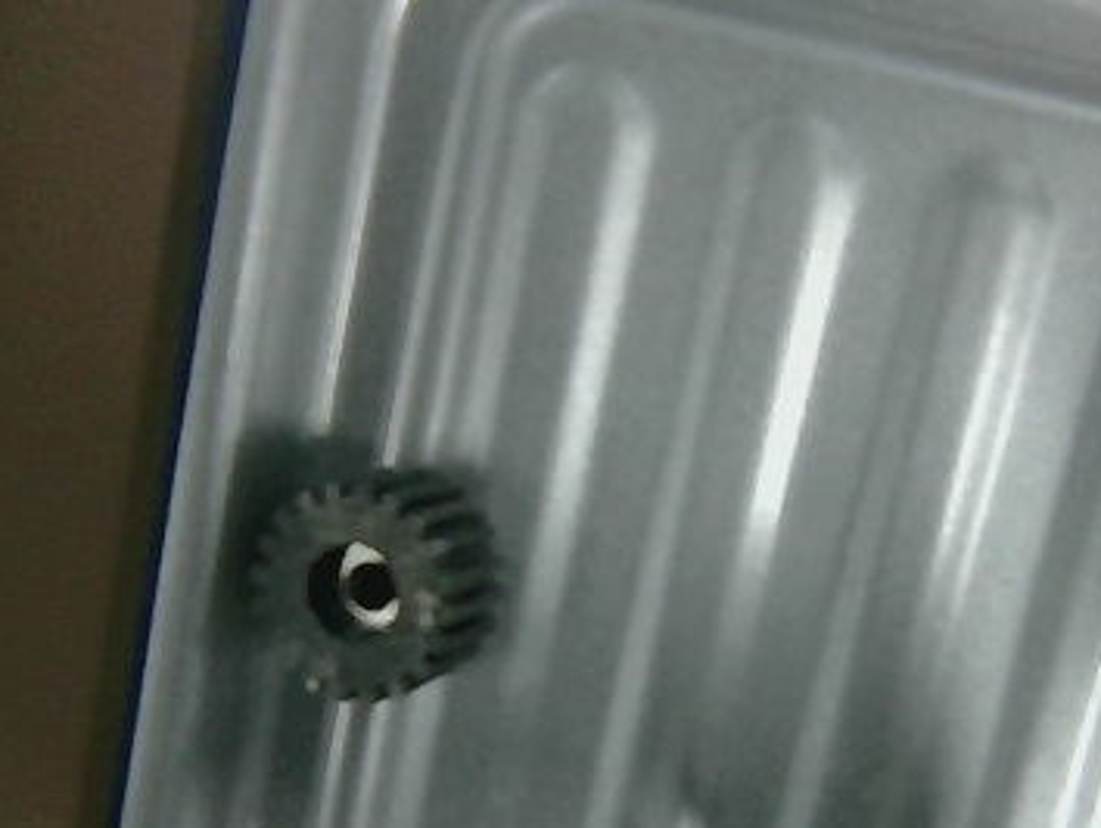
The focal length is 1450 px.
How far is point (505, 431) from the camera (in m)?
0.145
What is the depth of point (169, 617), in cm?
13.7
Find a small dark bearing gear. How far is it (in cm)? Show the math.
Position in the image: (377, 571)
Endpoints: (258, 615), (493, 556)
Apparent size = √((493 − 258)² + (615 − 556)²) = 242 px
Real size ≈ 2.2 cm
Distance from the camera = focal length × real size ÷ apparent size = 1450 × 2.2 ÷ 242 = 13.2 cm
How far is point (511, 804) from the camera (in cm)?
15.2
